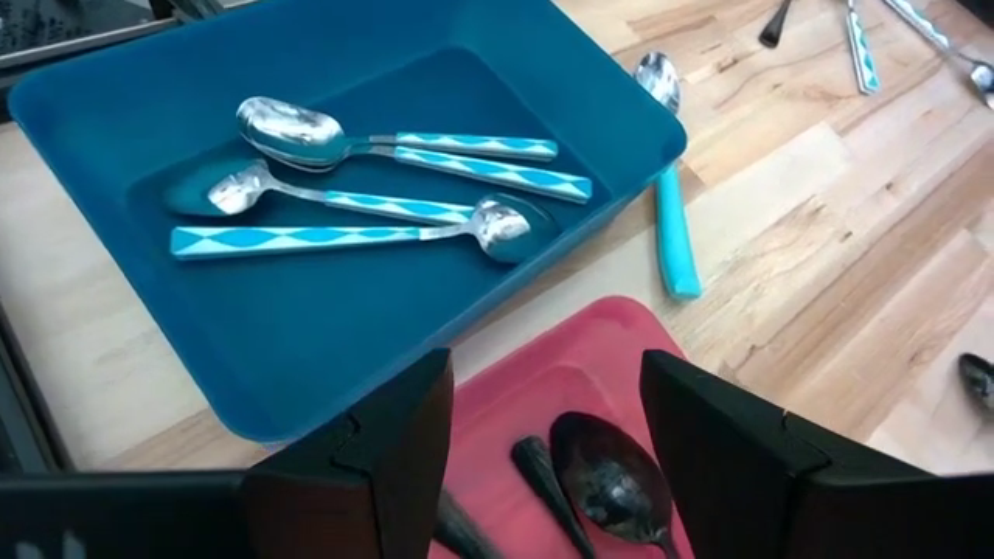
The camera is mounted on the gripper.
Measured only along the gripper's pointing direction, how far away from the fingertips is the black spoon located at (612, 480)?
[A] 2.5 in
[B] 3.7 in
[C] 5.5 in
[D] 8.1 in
B

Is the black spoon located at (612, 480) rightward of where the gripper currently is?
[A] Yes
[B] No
A

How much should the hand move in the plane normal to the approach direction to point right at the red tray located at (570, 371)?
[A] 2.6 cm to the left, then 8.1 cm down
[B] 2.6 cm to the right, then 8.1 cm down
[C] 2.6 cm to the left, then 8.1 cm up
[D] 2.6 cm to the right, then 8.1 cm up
B

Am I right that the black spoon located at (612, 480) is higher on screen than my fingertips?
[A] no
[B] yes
A

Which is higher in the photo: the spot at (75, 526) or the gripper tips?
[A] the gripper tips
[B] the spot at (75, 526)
A

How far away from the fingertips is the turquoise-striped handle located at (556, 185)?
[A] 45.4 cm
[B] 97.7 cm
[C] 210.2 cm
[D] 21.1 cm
D

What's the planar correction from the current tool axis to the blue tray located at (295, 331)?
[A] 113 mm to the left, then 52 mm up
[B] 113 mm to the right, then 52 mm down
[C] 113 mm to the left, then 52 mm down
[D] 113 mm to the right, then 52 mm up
C

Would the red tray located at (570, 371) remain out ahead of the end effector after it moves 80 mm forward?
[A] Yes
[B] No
A

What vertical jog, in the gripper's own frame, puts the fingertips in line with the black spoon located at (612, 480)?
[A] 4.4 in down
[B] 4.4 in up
A

